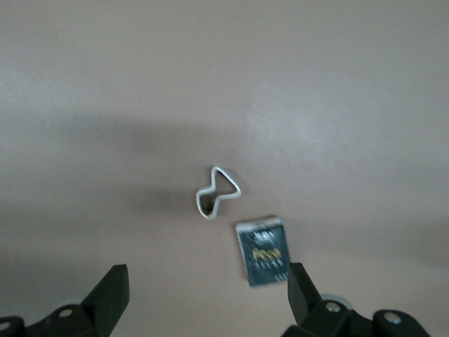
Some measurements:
For the black packet at column 261, row 236, the width is 5cm.
The longest side of the black packet at column 261, row 236 is approximately 7cm.
